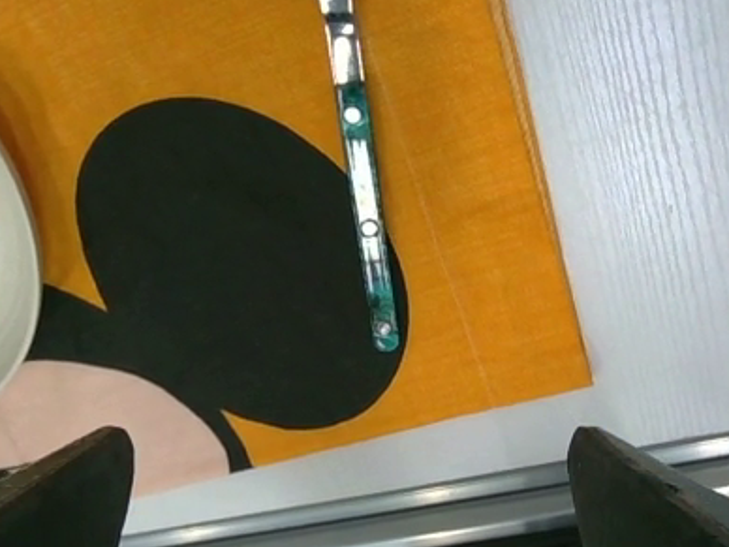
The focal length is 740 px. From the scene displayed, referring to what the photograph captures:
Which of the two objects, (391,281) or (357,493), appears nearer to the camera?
(391,281)

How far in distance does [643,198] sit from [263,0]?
166mm

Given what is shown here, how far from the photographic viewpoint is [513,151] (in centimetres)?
29.5

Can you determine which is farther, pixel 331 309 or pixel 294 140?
pixel 331 309

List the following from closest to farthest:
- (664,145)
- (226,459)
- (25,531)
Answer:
1. (25,531)
2. (664,145)
3. (226,459)

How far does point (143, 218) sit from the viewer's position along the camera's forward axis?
12.76 inches

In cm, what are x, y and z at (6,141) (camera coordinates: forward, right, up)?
(31.8, -15.2, 5.6)

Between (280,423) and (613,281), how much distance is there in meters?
0.17

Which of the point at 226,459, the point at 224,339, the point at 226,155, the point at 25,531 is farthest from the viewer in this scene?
the point at 226,459

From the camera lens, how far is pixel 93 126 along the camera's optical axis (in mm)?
312

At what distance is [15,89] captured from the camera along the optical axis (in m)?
0.31

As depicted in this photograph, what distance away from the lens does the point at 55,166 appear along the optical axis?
0.32 meters

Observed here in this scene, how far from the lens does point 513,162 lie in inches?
11.68

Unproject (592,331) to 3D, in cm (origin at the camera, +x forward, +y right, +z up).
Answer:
(32.0, 10.0, -2.6)

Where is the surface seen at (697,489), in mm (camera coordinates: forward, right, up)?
(106, 49, -32)

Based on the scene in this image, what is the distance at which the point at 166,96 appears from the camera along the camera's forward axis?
303mm

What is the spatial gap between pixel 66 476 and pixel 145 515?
11.86 inches

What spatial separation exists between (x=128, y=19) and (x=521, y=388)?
0.23 meters

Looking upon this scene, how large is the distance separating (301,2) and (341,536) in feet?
0.85

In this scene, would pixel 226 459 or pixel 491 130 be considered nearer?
pixel 491 130

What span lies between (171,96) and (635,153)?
0.19 metres

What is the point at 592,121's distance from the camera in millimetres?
289

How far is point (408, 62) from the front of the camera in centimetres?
28.8
